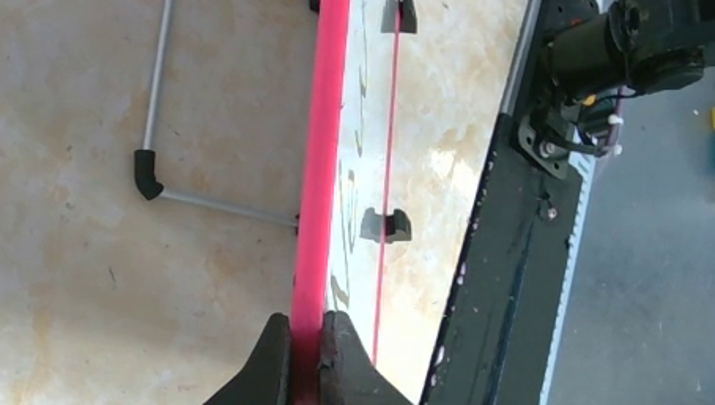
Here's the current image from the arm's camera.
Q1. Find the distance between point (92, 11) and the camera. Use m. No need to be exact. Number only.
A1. 0.34

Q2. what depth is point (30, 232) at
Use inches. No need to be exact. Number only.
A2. 12

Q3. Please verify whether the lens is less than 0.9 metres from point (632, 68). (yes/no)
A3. yes

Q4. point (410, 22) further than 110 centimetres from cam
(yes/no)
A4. no

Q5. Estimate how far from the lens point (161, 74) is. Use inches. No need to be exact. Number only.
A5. 14

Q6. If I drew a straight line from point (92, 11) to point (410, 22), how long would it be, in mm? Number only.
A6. 237

